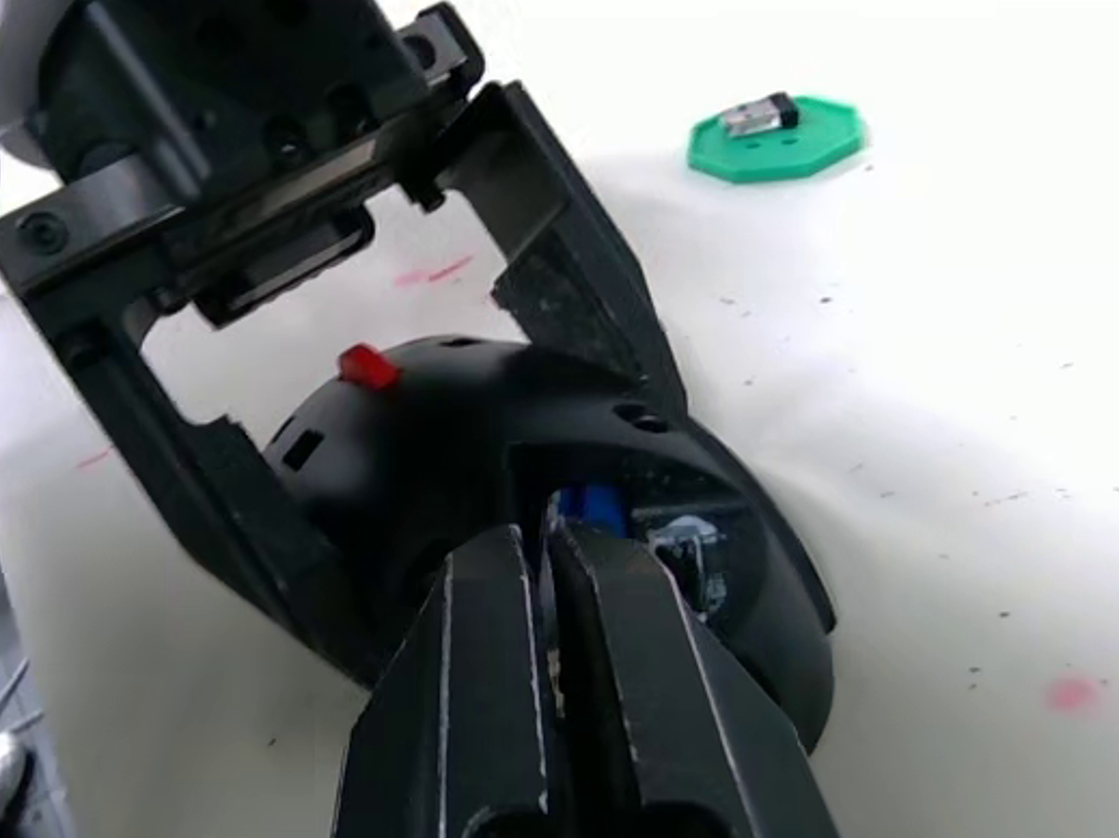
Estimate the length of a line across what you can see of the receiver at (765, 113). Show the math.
True size ~ 1.9 cm
Endpoints: (721, 123), (795, 107)
Apparent size = sqrt((795 - 721)**2 + (123 - 107)**2) = 76 px
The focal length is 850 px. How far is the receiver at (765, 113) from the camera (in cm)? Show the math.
Distance from the camera = focal length * true size / apparent size = 850 * 1.9 / 76 = 21.2 cm
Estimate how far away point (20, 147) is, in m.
0.132
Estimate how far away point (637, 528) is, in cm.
11.5
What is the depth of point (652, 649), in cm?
6.9
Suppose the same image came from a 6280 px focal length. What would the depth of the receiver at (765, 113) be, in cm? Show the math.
Distance from the camera = focal length * true size / apparent size = 6280 * 1.9 / 76 = 157.0 cm
